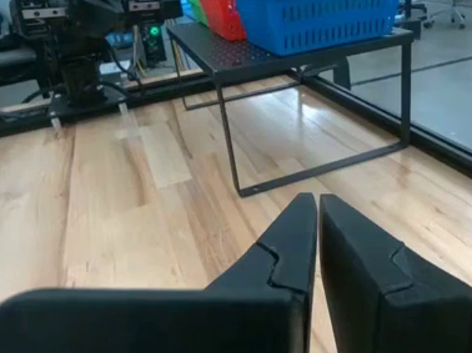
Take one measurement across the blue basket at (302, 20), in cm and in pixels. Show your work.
Real size ≈ 15.1 cm
Edge pixels: (244, 24), (396, 9)
Size in the image = √((396 − 244)² + (24 − 9)²) = 153 px
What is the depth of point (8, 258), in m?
0.364
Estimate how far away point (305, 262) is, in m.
0.067
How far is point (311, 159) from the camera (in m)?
0.483
